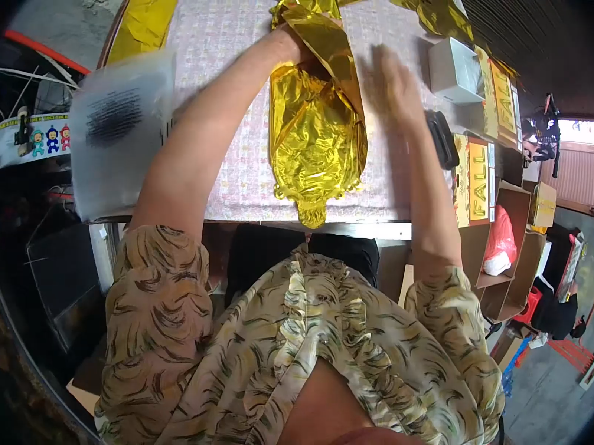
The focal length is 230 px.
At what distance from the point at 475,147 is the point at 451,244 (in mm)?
261

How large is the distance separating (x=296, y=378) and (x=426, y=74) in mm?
539

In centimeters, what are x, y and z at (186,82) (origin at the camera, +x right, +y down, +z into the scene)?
(-17.8, -22.6, 28.6)

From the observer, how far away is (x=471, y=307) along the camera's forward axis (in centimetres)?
22.2

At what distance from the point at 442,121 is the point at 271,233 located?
18.92 inches

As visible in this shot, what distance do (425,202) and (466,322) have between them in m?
0.187

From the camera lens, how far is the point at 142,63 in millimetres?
251

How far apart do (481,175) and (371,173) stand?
29.3 cm

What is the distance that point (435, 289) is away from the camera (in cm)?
27.0

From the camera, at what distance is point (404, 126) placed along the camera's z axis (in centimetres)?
30.5

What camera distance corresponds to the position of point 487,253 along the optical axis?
78.6cm

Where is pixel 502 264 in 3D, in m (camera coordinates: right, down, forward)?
(0.961, 0.198, 0.735)

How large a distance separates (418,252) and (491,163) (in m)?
0.329

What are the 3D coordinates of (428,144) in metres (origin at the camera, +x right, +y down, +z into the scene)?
(0.197, -0.118, 0.290)

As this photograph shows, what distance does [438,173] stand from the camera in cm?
29.2

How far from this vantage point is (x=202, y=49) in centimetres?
27.7

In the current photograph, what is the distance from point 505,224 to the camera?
72.4 centimetres

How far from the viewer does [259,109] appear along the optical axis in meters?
0.315
